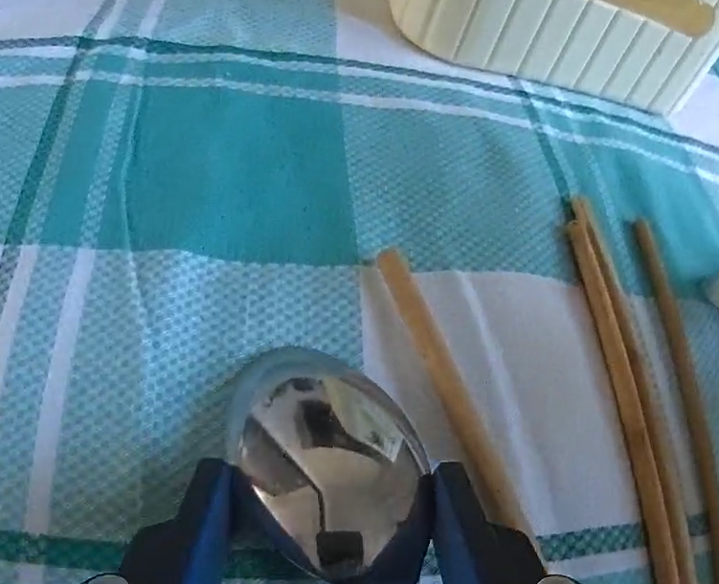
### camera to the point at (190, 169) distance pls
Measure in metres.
Roughly 0.168 metres from the viewpoint.

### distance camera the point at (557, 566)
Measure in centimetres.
About 12.7 centimetres.

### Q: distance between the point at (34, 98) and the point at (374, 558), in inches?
My estimate is 7.0 inches.

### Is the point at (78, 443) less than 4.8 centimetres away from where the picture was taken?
Nope

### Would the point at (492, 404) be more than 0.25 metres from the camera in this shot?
Nope

